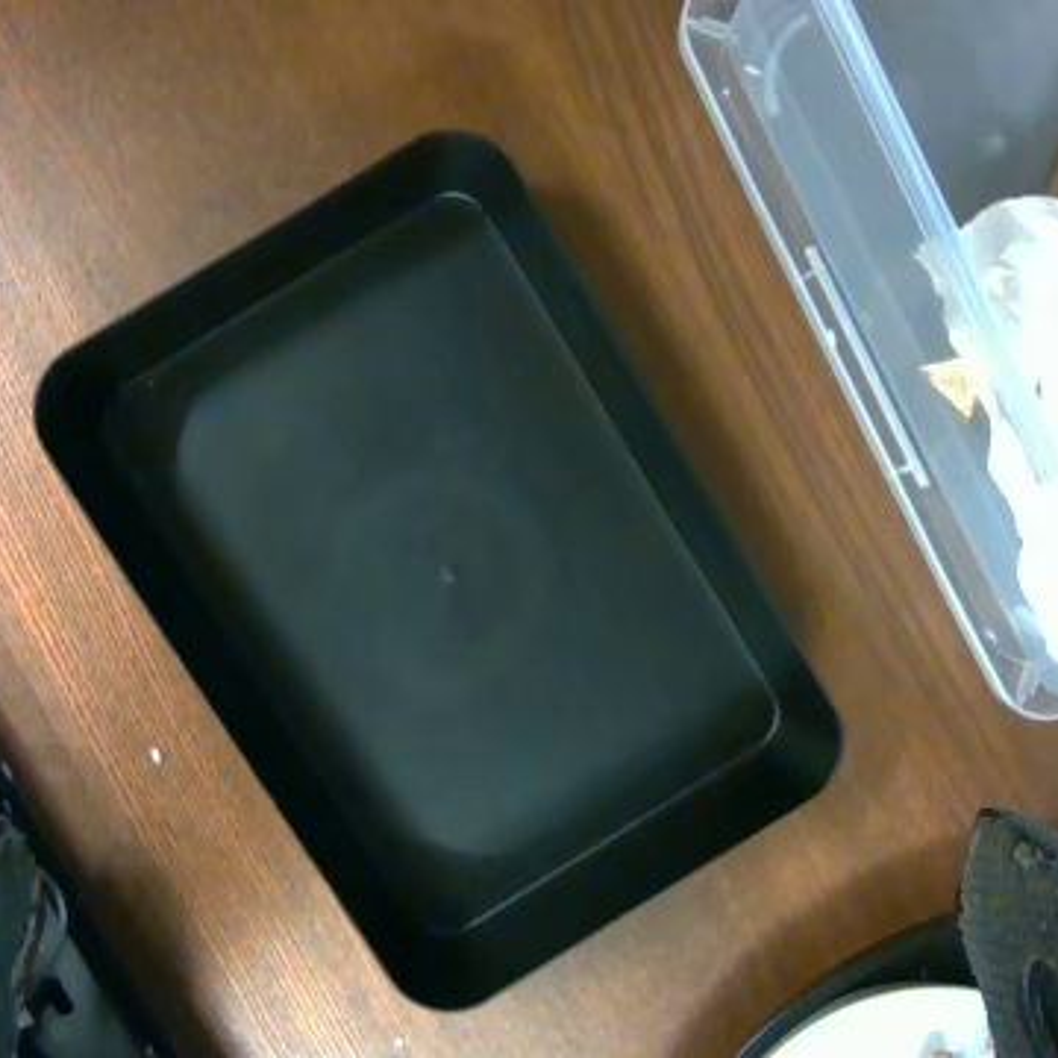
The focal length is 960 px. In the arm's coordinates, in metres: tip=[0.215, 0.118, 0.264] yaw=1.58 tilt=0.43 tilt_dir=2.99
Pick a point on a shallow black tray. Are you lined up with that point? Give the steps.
Shallow black tray: at (445, 559)
Where the gripper would land: (456, 595)
Gap right in the picture ≈ -0.005 m
Gap up in the picture ≈ 0.014 m
Picture right, in the arm's axes = (cos(yaw), sin(yaw)) = (cos(1.58), sin(1.58)) = (-0.009, 1.000)
Picture up, in the arm's axes = (-sin(yaw), cos(yaw)) = (-1.000, -0.009)
Move = gap right * picture right + gap up * picture up = -0.005 * (-0.009, 1.000) + 0.014 * (-1.000, -0.009) = (-0.014, -0.005) m
Target = tip + move = (0.215, 0.118) + (-0.014, -0.005) = (0.201, 0.113) m
Distance to move = sqrt((-0.014)^2 + (-0.005)^2) = 0.015 m
Lined up (within 0.02 m)? 0.015 < 0.02, so yes
